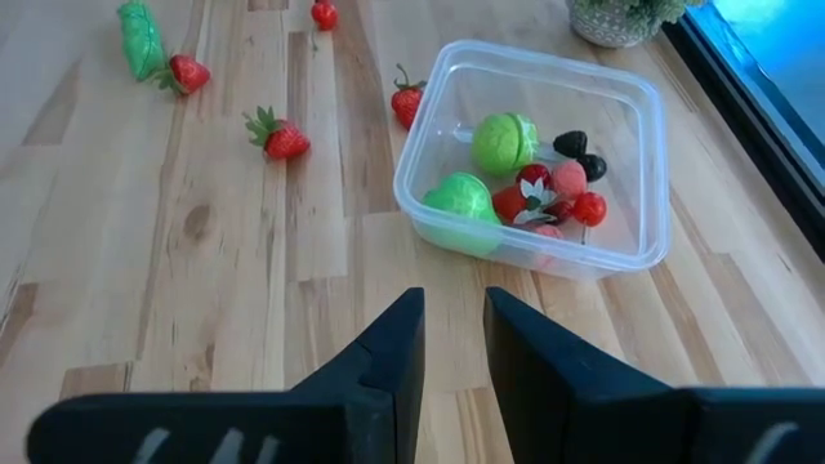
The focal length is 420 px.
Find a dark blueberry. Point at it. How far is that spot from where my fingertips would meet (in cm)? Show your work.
Where the fingertips would meet: at (458, 306), depth ≈ 10.9 cm
Dark blueberry: at (571, 142), depth ≈ 33.6 cm
Ahead = object depth − fingertip depth = 33.6 − 10.9 = 22.7 cm
Right of the fingertips ≈ 11.3 cm
Down from the fingertips ≈ -9.2 cm
Distance = √(ahead² + right² + down²) = √(22.7² + 11.3² + (-9.2)²) = 27.0 cm
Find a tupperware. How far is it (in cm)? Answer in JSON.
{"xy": [491, 77], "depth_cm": 35.6}
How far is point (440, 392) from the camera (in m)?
0.26
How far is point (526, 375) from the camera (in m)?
0.07
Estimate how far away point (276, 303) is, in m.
0.28
